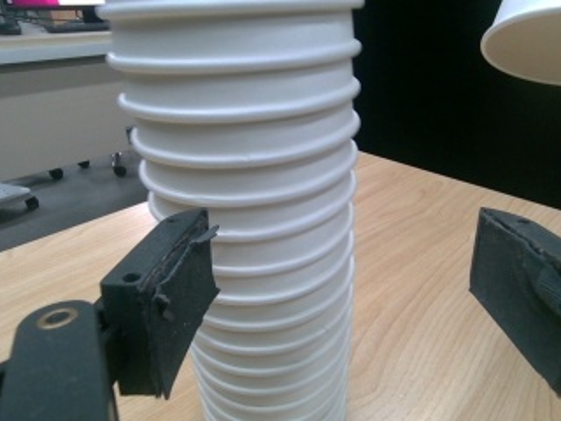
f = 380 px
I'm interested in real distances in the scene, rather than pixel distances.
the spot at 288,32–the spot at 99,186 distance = 209.5 cm
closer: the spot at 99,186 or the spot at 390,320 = The spot at 390,320
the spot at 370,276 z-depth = 34.7 cm
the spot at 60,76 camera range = 127.0 cm
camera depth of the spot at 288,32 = 10.9 cm
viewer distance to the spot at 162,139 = 12.5 cm
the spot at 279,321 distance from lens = 15.3 cm
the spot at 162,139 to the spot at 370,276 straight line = 26.6 cm
